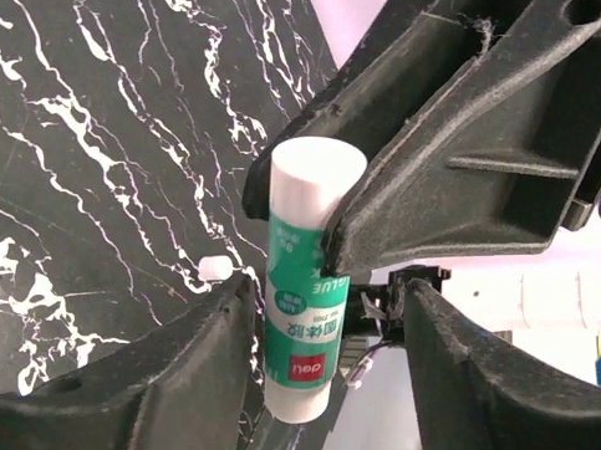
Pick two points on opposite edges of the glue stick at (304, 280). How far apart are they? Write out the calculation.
Real size ≈ 1.9 cm
Edge pixels: (267, 278), (348, 283)
Size in pixels = sqrt((348 - 267)^2 + (283 - 278)^2) = 81 px
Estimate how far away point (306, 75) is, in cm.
64.6
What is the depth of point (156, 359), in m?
0.09
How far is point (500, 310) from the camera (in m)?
0.52
